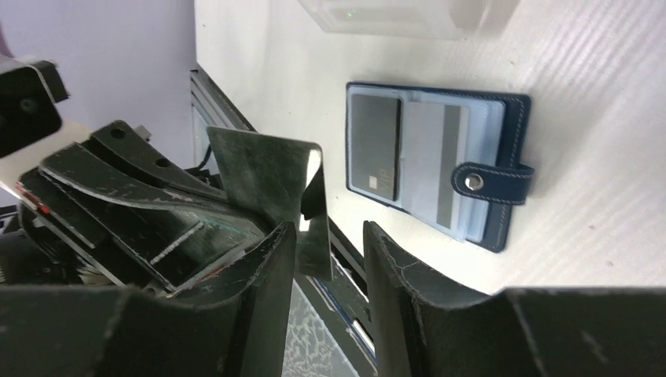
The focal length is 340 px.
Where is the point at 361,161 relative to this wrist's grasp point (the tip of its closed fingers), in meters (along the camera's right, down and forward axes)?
(0.029, -0.042, 0.155)

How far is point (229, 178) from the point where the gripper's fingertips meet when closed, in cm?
5.2

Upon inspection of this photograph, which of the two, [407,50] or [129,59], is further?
[129,59]

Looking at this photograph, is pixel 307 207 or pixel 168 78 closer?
pixel 307 207

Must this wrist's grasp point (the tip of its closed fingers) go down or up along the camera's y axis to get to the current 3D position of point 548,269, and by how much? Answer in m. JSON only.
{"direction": "down", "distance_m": 0.031}

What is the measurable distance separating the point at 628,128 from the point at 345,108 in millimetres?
213

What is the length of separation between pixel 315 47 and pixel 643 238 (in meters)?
0.29

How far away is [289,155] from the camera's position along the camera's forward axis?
136 mm

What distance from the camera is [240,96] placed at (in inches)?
20.16

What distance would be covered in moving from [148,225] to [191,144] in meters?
0.65

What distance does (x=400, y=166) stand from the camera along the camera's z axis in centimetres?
27.2

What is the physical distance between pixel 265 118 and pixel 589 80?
37.4 cm

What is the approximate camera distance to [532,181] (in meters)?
0.20

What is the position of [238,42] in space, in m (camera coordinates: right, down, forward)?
(-0.130, -0.207, 0.473)

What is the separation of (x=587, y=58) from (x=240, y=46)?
41.8cm

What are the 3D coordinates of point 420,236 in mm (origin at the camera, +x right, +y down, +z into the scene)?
(75, 39, 284)

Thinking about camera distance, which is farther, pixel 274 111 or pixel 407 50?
pixel 274 111

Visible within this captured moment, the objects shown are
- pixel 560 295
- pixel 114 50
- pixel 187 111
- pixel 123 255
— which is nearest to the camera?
pixel 560 295

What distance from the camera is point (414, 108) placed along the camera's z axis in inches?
9.70

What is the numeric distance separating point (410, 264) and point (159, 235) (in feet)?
0.52

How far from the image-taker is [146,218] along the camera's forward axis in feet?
0.64

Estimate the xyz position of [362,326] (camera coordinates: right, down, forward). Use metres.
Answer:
(0.036, 0.157, 0.390)

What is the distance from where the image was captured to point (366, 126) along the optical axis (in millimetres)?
289

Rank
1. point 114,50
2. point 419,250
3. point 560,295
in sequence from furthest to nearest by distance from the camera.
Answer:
point 114,50 → point 419,250 → point 560,295

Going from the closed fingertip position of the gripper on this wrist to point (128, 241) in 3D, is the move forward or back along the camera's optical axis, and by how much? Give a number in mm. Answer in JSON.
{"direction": "forward", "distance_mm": 38}

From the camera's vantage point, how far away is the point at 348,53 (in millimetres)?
300

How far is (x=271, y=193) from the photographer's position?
154 mm
